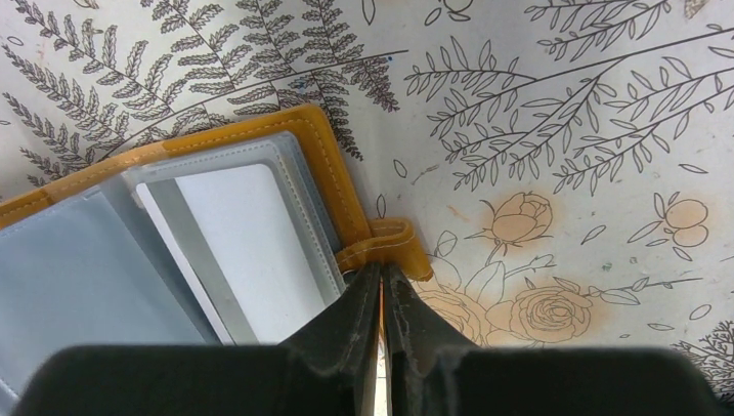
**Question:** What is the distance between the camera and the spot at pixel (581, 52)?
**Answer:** 106mm

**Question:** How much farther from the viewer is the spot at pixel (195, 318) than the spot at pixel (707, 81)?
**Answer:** 68mm

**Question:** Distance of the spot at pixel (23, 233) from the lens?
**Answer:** 134mm

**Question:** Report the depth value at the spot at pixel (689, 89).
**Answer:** 104mm

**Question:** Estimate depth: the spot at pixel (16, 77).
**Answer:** 151mm

